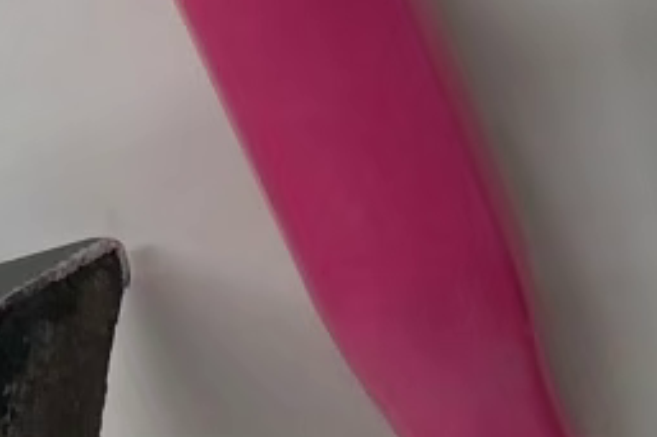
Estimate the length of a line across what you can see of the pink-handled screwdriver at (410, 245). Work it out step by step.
Physical span ≈ 1.9 cm
Edge pixels: (308, 286), (505, 207)
Apparent span = sqrt((505 - 308)^2 + (286 - 207)^2) = 212 px
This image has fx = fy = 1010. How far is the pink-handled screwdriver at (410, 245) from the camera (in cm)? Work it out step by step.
Distance = focal length * physical span / apparent span = 1010 * 1.9 / 212 = 9.1 cm
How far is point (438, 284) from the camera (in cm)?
8.9
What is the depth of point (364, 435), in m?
0.108
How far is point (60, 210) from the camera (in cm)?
10.3
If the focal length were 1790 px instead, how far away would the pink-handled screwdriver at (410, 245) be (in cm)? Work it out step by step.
Distance = focal length * physical span / apparent span = 1790 * 1.9 / 212 = 16.0 cm
